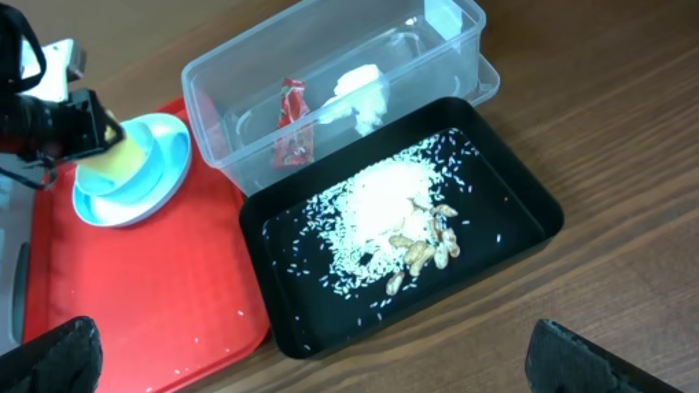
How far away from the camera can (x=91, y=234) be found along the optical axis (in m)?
0.559

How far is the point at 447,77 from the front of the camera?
47.2 centimetres

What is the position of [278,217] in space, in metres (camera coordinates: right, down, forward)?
(-0.080, 0.023, 0.494)

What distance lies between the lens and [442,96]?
49.5 centimetres

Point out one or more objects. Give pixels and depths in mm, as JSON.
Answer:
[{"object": "black tray", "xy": [523, 205], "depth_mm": 429}, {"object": "tub", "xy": [331, 54], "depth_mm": 584}]

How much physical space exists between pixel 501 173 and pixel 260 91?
325 mm

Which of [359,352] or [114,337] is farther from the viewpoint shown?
[114,337]

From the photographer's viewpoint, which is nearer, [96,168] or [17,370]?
[17,370]

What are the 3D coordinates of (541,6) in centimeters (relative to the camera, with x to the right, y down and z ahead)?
(23.6, -23.5, 55.6)

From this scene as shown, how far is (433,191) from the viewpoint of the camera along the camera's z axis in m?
0.461

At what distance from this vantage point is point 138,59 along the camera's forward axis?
75.1cm

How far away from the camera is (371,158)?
0.493 m

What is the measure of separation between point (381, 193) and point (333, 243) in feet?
0.243

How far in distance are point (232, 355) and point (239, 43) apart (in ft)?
1.148

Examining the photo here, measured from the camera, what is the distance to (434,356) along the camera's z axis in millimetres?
386

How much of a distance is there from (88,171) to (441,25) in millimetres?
467

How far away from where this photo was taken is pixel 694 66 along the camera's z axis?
460mm

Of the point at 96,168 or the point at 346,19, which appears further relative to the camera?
the point at 346,19
